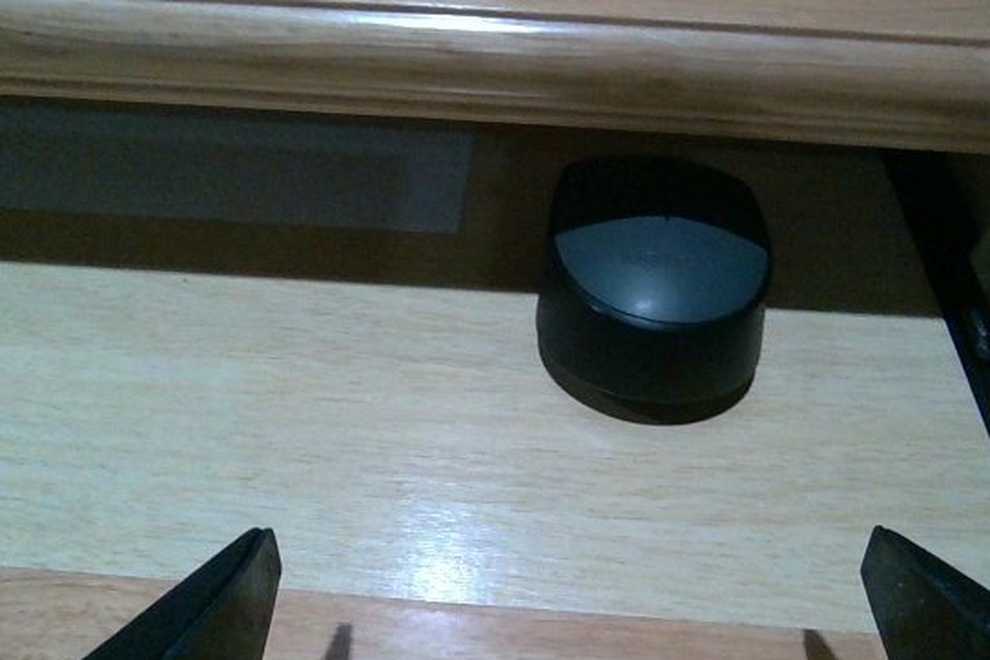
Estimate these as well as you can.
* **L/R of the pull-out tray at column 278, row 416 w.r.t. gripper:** left
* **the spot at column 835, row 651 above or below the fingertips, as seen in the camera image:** below
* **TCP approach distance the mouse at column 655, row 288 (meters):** 0.087
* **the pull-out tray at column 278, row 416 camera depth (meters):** 0.187
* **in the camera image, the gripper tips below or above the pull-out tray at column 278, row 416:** below
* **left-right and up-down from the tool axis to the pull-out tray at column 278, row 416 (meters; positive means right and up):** (-0.065, -0.031)
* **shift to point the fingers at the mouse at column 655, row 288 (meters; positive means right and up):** (0.030, 0.003)
